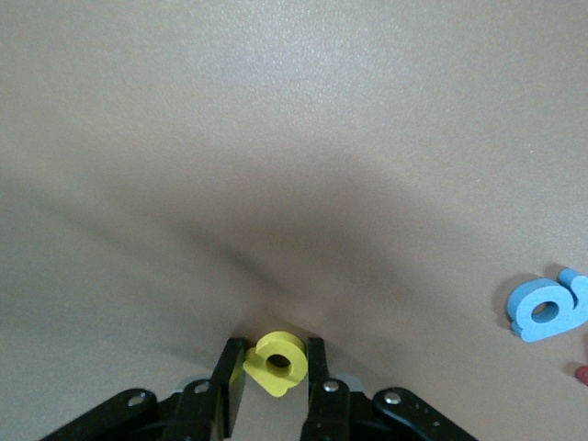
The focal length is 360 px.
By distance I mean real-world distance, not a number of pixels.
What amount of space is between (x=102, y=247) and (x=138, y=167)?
0.037m

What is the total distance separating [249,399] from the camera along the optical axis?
162 millimetres

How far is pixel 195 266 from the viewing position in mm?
145

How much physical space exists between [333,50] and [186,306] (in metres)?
0.116

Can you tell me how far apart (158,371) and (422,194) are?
0.136m

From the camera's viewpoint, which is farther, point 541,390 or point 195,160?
point 541,390

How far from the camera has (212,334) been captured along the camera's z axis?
0.503ft

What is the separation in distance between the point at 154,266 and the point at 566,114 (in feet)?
0.557

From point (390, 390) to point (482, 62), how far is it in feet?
0.386

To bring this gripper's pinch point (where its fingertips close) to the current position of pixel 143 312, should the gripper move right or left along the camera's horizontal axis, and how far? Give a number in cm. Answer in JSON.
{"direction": "left", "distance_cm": 5.5}

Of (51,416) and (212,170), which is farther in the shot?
(51,416)

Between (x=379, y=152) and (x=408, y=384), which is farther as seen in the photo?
(x=408, y=384)

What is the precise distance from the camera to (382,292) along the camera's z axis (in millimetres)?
149

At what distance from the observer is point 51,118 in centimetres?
13.0

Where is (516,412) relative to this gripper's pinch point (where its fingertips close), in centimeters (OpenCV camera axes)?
(11.4, 2.6, 0.2)

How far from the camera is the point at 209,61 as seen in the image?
126 mm

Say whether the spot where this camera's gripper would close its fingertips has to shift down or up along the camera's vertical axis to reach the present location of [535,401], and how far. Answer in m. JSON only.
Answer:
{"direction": "down", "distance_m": 0.020}

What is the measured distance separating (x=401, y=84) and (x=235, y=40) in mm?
61

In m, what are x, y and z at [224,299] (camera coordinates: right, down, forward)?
(-0.030, 0.031, 0.149)

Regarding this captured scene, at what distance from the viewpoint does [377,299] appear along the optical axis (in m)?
0.150

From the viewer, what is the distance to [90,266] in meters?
0.145

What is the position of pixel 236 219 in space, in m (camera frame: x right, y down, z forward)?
(-0.024, -0.002, 0.141)

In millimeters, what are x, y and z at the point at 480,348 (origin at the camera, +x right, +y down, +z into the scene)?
(82, 55, 157)

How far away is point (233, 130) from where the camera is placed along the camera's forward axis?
0.132 m

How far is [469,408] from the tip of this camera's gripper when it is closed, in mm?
94
